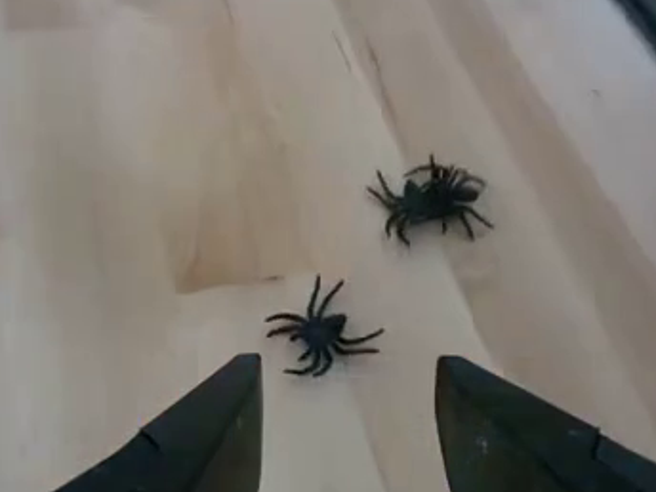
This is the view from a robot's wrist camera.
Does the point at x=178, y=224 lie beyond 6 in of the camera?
Yes.
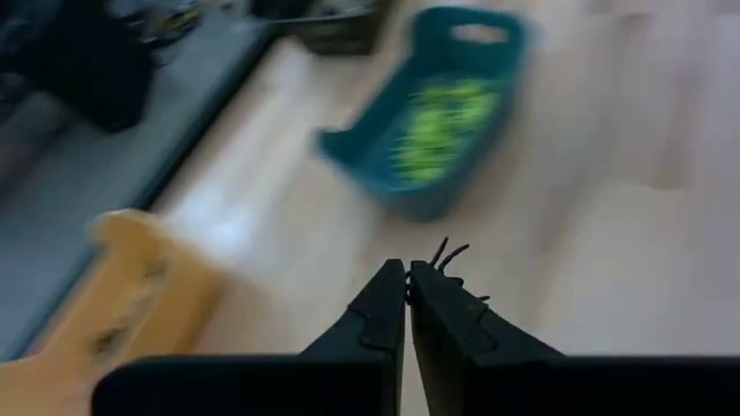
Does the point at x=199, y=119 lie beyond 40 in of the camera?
No.
